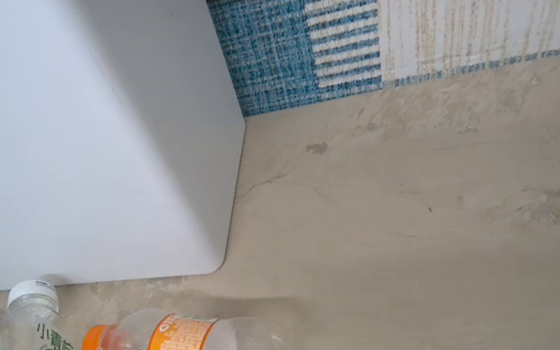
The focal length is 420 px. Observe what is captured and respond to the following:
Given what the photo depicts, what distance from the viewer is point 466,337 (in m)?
0.283

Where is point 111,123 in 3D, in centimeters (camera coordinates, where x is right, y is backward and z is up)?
(-10.0, -25.2, 2.7)

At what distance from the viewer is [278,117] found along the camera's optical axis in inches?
19.36

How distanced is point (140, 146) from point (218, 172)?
12.3cm

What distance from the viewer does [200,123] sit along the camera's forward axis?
0.356m

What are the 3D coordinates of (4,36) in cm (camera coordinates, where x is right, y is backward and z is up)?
(-13.6, -21.2, 6.2)

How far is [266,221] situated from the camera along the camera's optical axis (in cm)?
39.6

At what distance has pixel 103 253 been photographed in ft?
1.159

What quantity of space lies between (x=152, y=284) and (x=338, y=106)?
0.853 feet

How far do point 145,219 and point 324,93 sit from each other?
0.892 feet

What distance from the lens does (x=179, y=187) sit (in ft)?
0.996

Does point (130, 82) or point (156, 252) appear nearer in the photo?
point (130, 82)

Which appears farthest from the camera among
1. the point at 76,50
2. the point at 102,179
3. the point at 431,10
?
the point at 431,10

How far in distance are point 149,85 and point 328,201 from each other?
0.620 ft

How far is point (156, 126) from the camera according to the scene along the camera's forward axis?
0.278m

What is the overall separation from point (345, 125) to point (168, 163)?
0.220 meters

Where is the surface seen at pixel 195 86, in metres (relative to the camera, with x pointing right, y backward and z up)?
(-0.070, -0.353, 0.064)

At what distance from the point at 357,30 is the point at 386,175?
15.4 centimetres

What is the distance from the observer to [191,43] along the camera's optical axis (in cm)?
35.6

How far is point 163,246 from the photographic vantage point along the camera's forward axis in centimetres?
34.0

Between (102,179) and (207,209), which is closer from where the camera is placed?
(102,179)

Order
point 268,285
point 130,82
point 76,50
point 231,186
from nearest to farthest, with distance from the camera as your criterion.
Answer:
point 76,50
point 130,82
point 268,285
point 231,186
